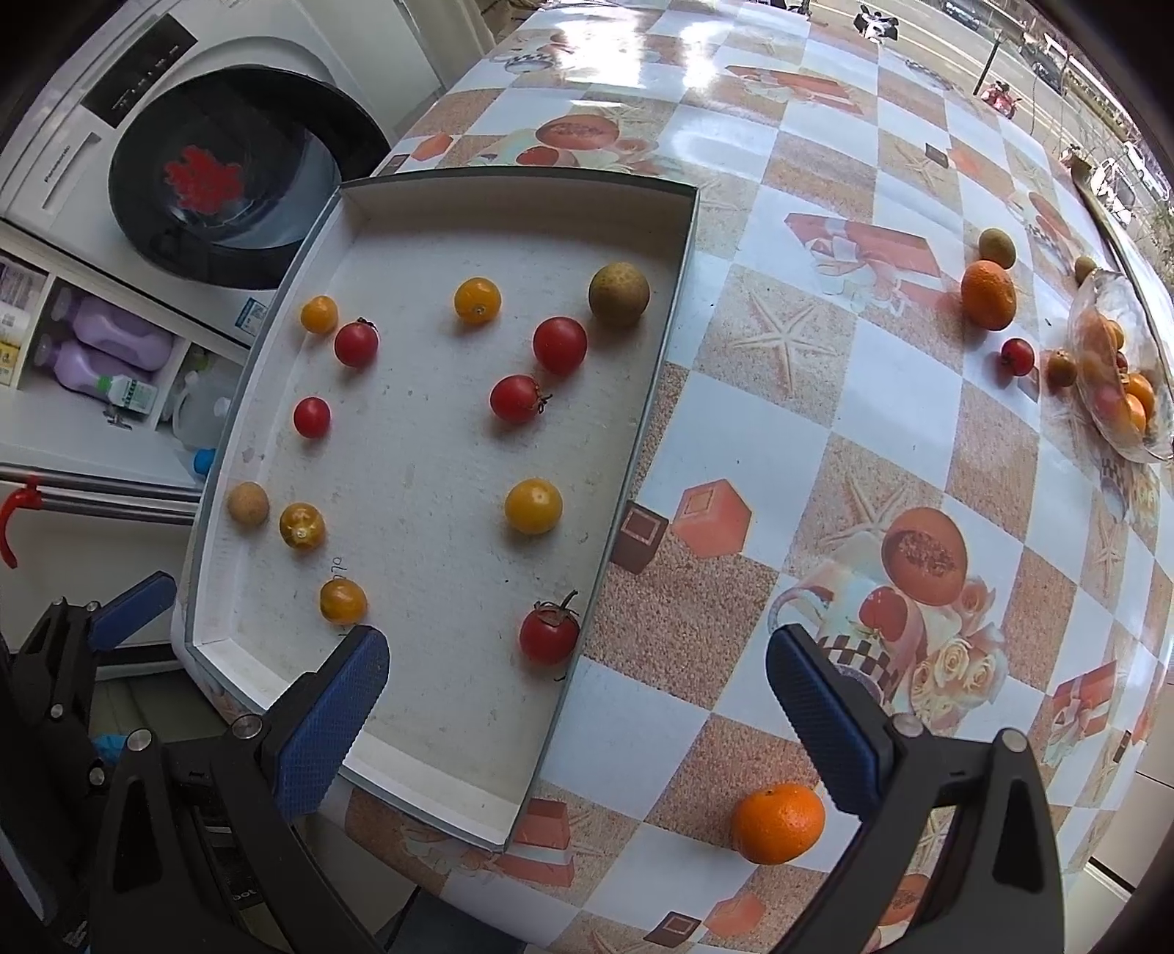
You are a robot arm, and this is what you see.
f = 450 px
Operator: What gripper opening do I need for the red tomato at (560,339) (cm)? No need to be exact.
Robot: roughly 2 cm
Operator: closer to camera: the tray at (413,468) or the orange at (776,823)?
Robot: the orange
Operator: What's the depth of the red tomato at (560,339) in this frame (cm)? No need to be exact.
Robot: roughly 17 cm
